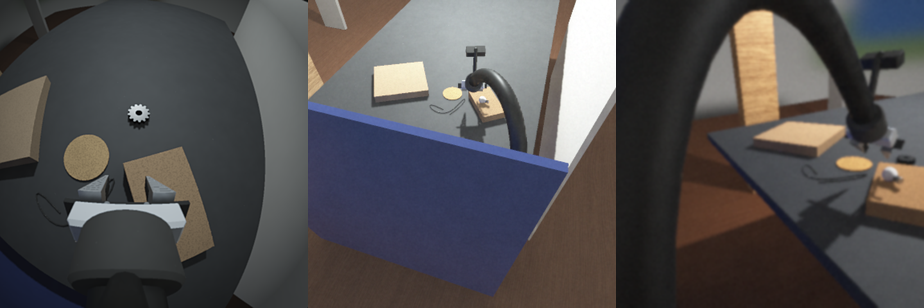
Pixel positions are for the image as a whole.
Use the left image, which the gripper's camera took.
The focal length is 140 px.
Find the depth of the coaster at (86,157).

About 23.5 cm.

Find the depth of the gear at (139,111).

About 27.8 cm.

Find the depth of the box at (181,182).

About 21.8 cm.

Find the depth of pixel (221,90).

About 35.2 cm.

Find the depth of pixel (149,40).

About 40.1 cm.

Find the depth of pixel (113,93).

About 29.5 cm.

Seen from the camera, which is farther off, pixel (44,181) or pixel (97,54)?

Pixel (97,54).

